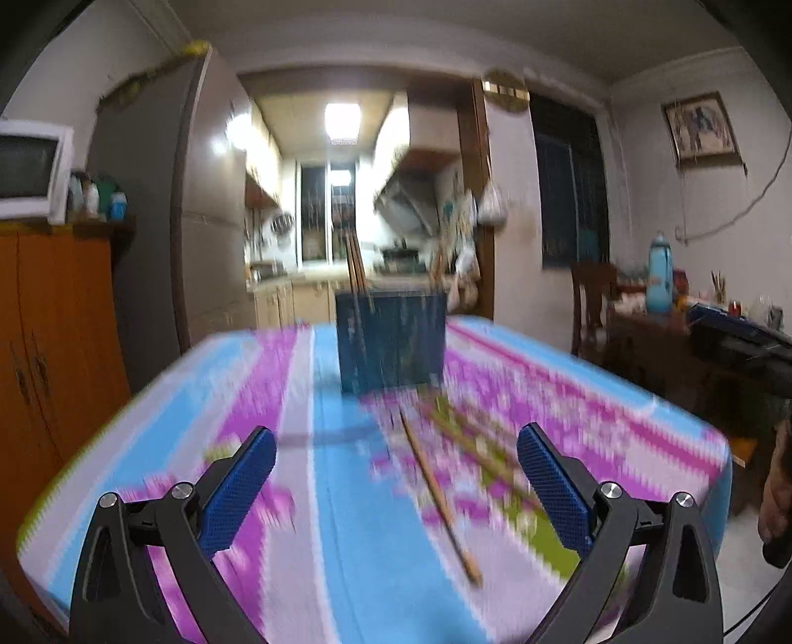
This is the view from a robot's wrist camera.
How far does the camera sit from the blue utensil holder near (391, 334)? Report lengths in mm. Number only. 382
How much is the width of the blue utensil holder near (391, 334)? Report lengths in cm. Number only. 14.1
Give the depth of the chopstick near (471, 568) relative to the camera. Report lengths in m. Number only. 0.146
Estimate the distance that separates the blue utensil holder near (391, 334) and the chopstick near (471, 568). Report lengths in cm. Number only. 28.4
